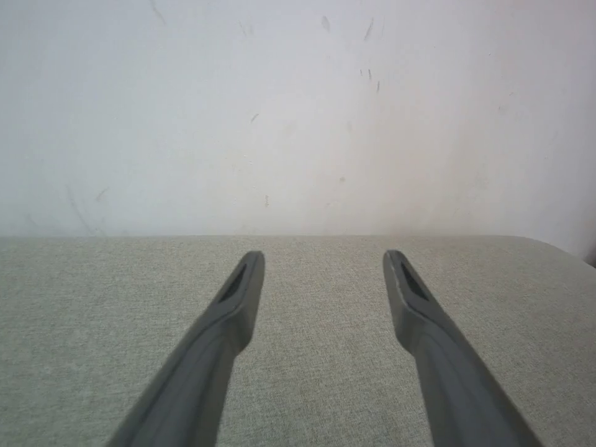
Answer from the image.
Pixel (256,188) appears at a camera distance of 49 cm.
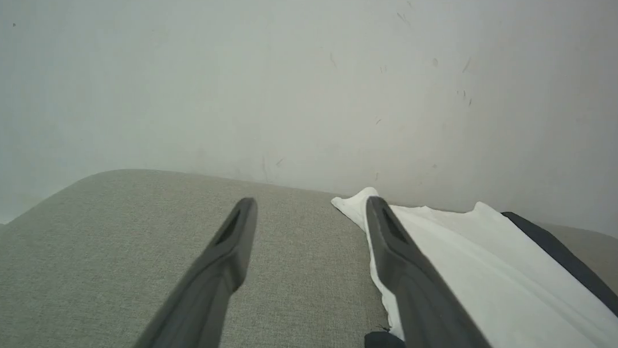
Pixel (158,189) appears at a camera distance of 46 cm.
